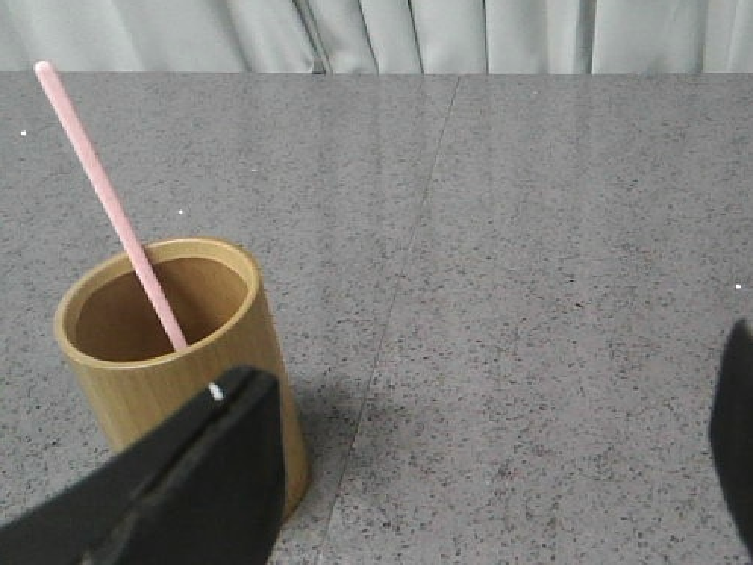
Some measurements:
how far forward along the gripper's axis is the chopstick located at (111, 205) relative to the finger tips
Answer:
0.206 m.
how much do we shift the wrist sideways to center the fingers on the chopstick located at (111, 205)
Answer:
0.163 m left.
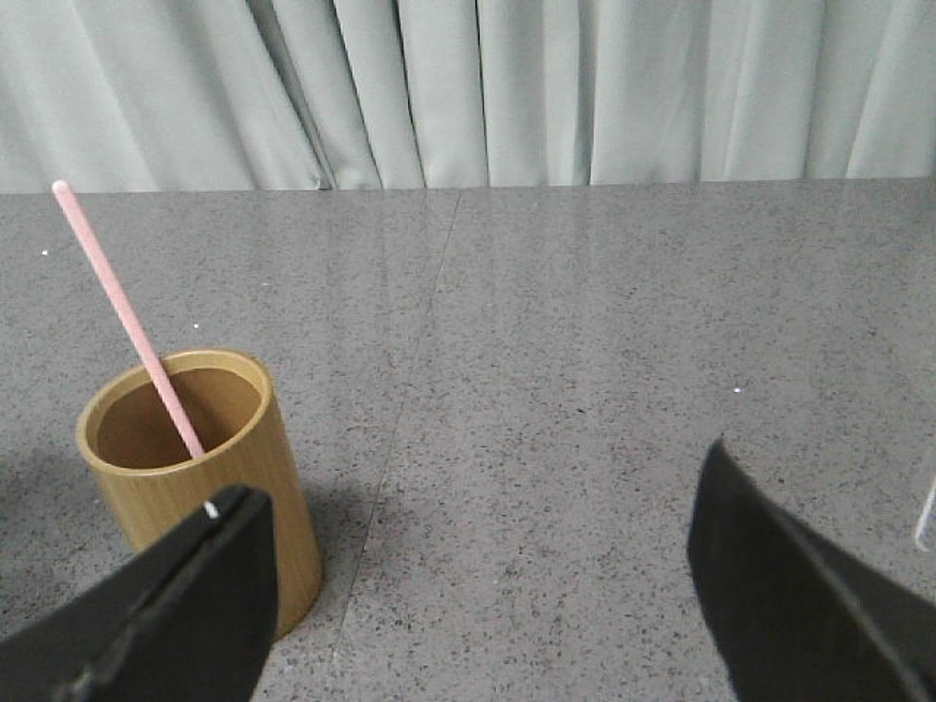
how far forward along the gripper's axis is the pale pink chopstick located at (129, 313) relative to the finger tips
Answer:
0.210 m.
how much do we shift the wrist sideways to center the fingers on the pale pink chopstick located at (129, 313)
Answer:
0.155 m left.
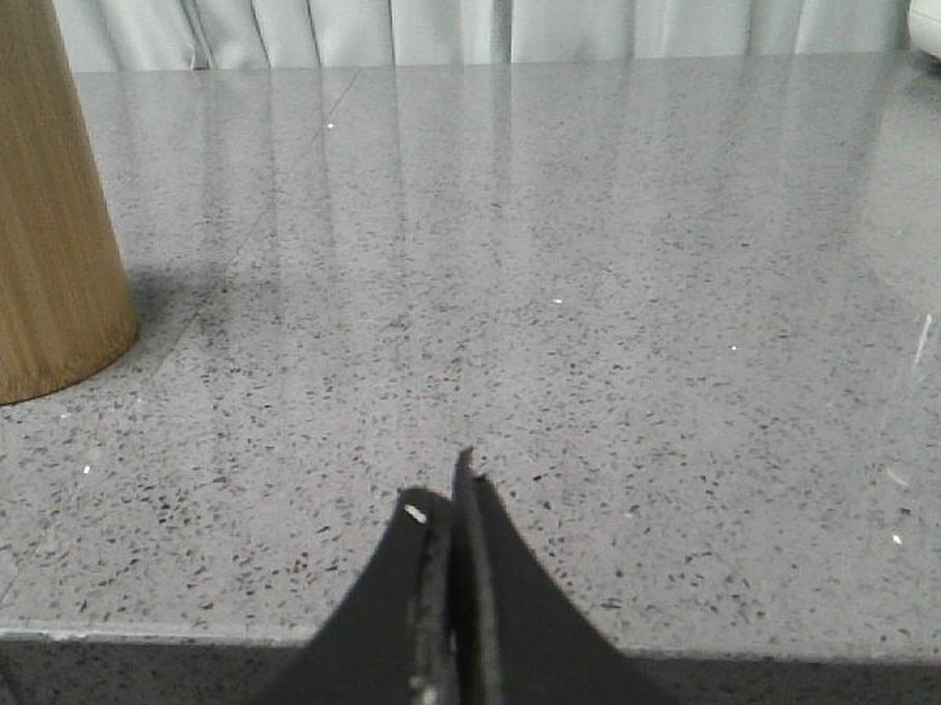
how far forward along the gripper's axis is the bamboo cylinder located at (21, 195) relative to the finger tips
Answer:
0.140 m.
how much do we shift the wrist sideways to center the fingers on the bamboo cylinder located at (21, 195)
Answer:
0.131 m left.
